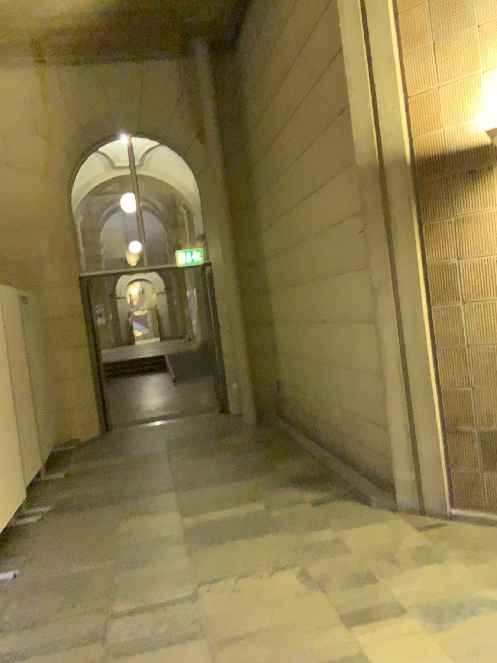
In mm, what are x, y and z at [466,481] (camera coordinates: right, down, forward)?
(1322, 952, 3344)

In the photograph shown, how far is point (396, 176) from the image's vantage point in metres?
3.39

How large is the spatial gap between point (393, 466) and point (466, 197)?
5.72 ft

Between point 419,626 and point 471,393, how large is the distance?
1.38 metres

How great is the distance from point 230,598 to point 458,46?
127 inches

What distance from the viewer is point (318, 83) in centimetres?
457

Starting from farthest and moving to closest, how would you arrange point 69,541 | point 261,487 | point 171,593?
point 261,487 > point 69,541 > point 171,593

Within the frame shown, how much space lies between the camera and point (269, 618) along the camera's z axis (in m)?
2.56

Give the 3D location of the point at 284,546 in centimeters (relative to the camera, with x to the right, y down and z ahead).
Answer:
(22, 133, 332)

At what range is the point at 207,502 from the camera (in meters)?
4.27

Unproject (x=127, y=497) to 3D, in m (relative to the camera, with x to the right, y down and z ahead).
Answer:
(-1.00, 1.43, 4.58)

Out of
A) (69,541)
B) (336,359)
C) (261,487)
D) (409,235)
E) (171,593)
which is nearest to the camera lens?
(171,593)

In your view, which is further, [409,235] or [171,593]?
[409,235]

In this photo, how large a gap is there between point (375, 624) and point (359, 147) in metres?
2.67

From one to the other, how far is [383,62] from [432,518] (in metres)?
2.82

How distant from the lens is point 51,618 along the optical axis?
278cm

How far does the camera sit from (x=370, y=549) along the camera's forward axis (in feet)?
10.3

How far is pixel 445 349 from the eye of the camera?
3.36m

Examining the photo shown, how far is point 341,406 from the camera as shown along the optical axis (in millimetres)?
4871

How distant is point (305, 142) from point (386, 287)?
80.5 inches

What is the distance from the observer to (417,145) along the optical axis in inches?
131
